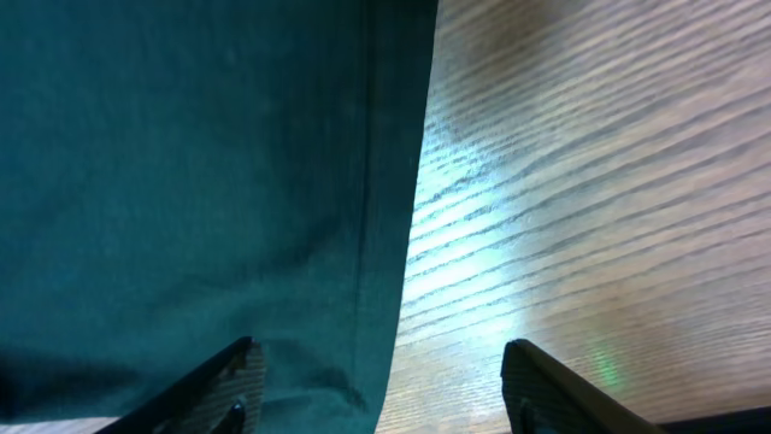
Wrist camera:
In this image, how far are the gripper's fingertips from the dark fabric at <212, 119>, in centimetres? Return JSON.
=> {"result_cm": 8.7}
